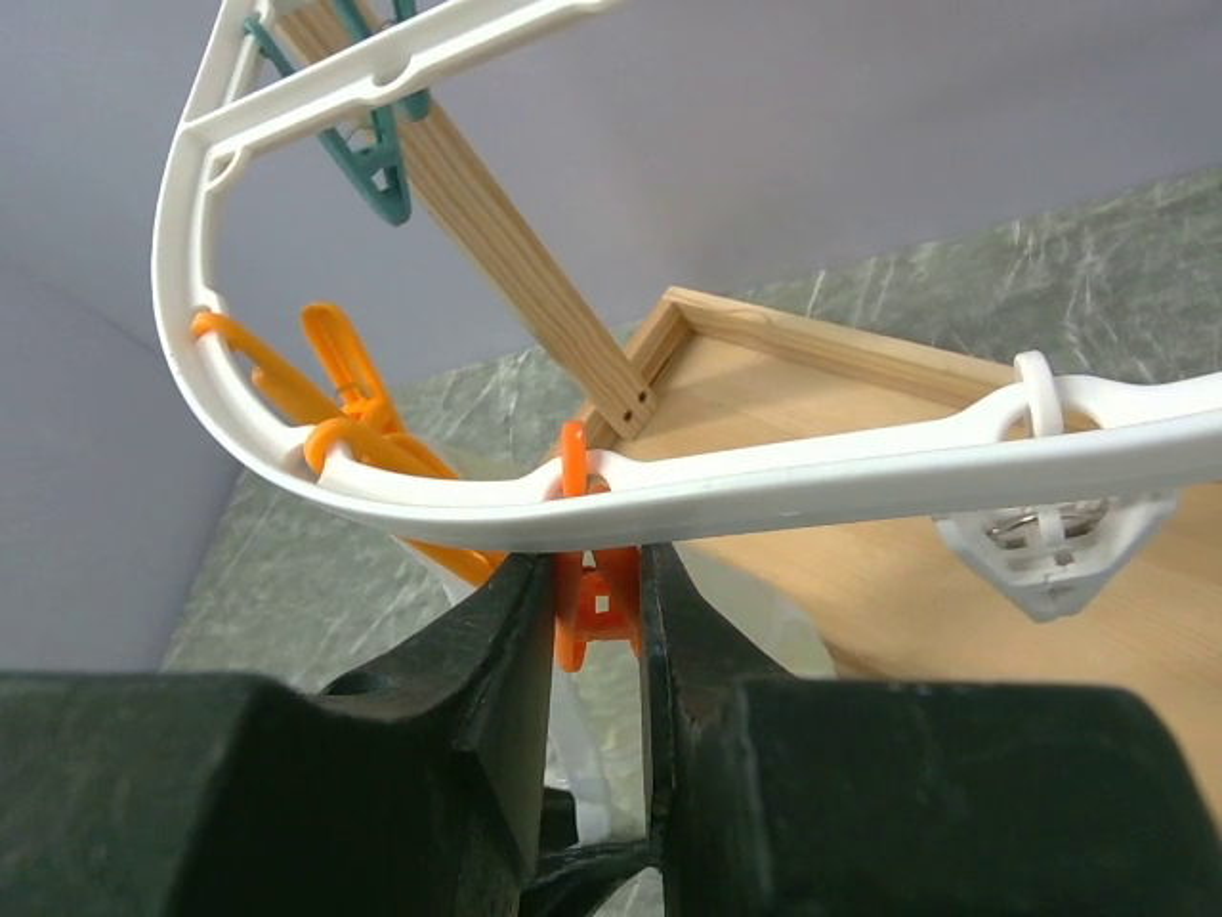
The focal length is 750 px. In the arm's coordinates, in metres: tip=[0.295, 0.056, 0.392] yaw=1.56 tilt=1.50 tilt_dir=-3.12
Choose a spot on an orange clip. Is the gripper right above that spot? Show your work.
Orange clip: at (608, 583)
Where the gripper would land: (937, 830)
Gap right in the image ~ 0.016 m (measured in the arm's xy plane; from this camera angle, the point appears left of the landing spot)
Gap up in the image ~ -0.022 m (measured in the arm's xy plane; from this camera angle, the point appears above the landing spot)
Image right, in the arm's axes = (cos(yaw), sin(yaw)) = (cos(1.56), sin(1.56)) = (0.011, 1.000)
Image up, in the arm's axes = (-sin(yaw), cos(yaw)) = (-1.000, 0.011)
Move = gap right * image right + gap up * image up = 0.016 * (0.011, 1.000) + (-0.022) * (-1.000, 0.011) = (0.022, 0.016) m
Target = tip + move = (0.295, 0.056) + (0.022, 0.016) = (0.317, 0.072) m
Distance to move = sqrt(0.022**2 + 0.016**2) = 0.027 m
Lined up (within 0.02 m)? 0.027 >= 0.02, so no
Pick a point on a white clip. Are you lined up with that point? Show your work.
White clip: at (1066, 558)
Where the gripper would land: (937, 830)
Gap right in the image ~ 0.077 m
Gap up in the image ~ -0.021 m (measured in the arm's xy plane; from this camera angle, the point appears above the landing spot)
Image right, in the arm's axes = (cos(yaw), sin(yaw)) = (cos(1.56), sin(1.56)) = (0.011, 1.000)
Image up, in the arm's axes = (-sin(yaw), cos(yaw)) = (-1.000, 0.011)
Move = gap right * image right + gap up * image up = 0.077 * (0.011, 1.000) + (-0.021) * (-1.000, 0.011) = (0.022, 0.077) m
Target = tip + move = (0.295, 0.056) + (0.022, 0.077) = (0.317, 0.133) m
Distance to move = sqrt(0.022**2 + 0.077**2) = 0.080 m
Lined up (within 0.02 m)? 0.080 >= 0.02, so no
